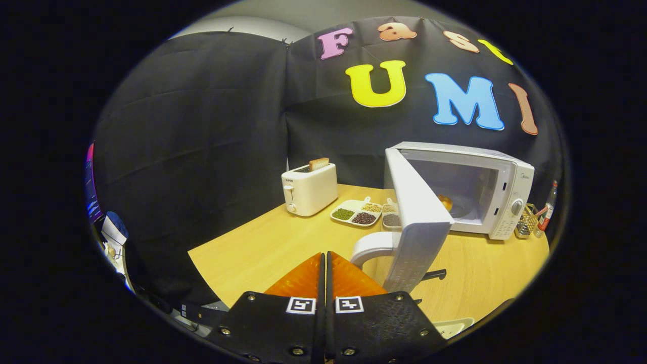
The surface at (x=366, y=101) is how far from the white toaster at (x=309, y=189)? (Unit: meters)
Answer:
Roughly 0.577m in a straight line.
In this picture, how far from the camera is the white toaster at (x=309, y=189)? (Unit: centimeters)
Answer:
I'd estimate 50.9cm.
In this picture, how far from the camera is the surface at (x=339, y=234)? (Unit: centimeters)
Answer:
43.2cm from the camera.
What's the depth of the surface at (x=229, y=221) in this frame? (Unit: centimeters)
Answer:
The depth is 76.3cm.
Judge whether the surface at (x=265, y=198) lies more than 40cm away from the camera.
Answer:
Yes
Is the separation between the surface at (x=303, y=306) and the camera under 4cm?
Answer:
No
